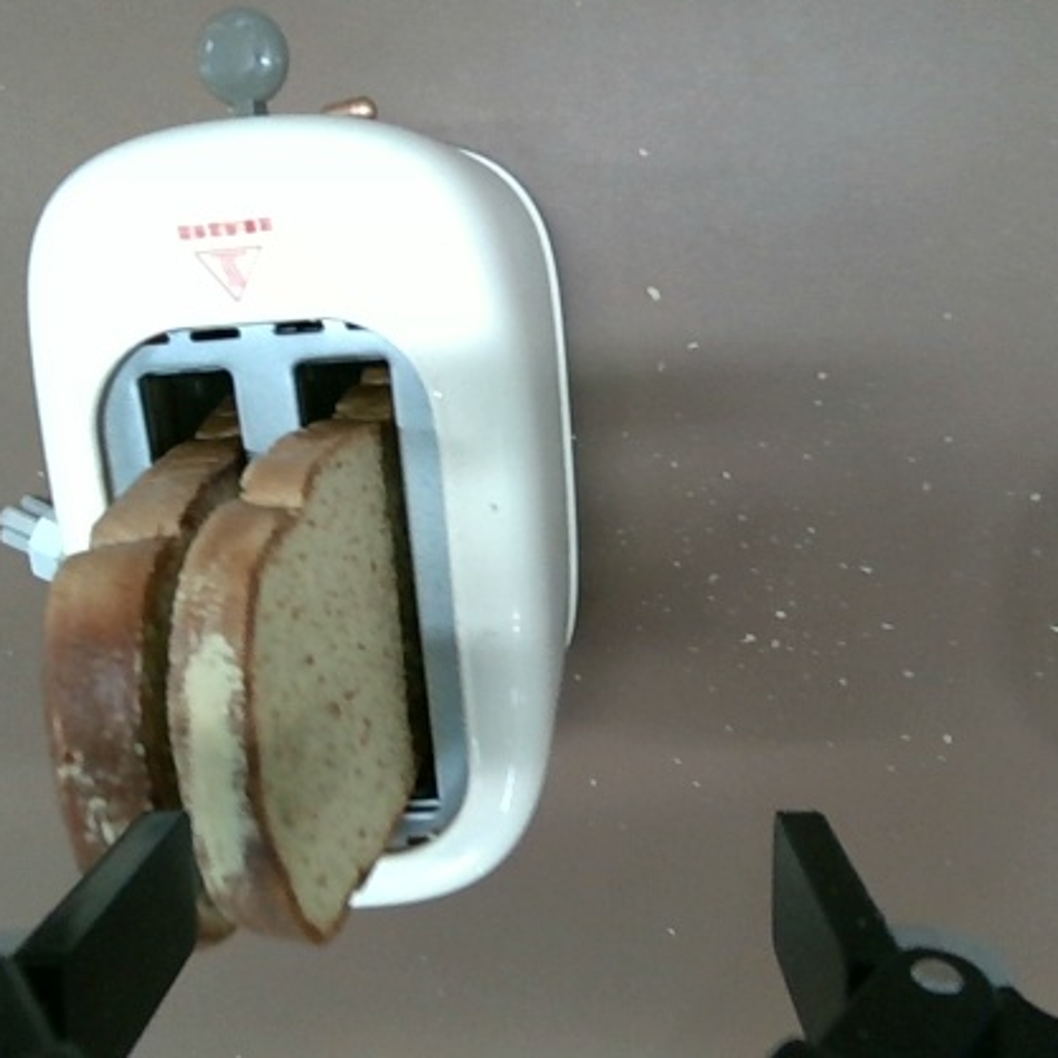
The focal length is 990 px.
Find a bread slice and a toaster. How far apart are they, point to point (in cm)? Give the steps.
Bread slice: pixel (290, 726), depth ≈ 20.1 cm
Toaster: pixel (254, 257), depth ≈ 23.8 cm
Gap across the image ≈ 10.5 cm
Depth gap = 23.8 - 20.1 = 3.7 cm
Total distance = √(gap across the image² + depth gap²) = √(10.5² + 3.7²) = 11.1 cm
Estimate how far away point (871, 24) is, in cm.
37.0
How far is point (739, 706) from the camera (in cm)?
43.5
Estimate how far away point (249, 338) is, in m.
0.25
